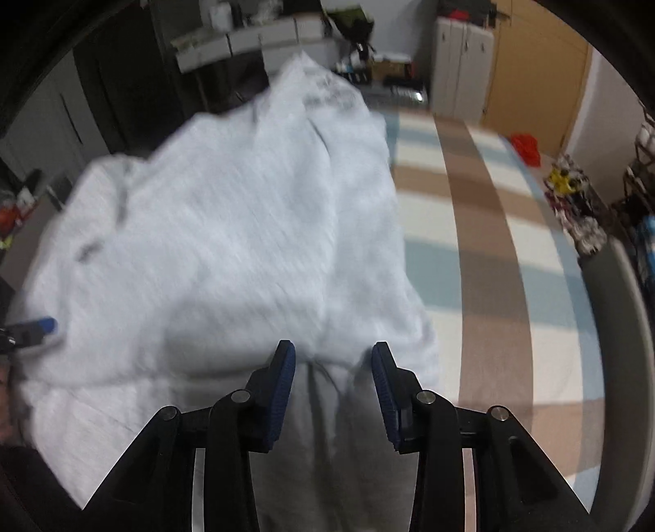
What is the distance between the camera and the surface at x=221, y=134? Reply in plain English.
The camera is 203 mm from the surface at x=221, y=134.
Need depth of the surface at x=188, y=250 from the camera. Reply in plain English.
It's about 131 mm away.
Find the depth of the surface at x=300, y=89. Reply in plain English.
I'd say 219 mm.
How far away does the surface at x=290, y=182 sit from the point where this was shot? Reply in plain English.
Roughly 157 mm from the viewpoint.
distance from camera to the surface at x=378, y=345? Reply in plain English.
Approximately 102 mm.
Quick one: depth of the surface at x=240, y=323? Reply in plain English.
Somewhere near 111 mm.
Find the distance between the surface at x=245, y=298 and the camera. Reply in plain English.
It's about 117 mm away.
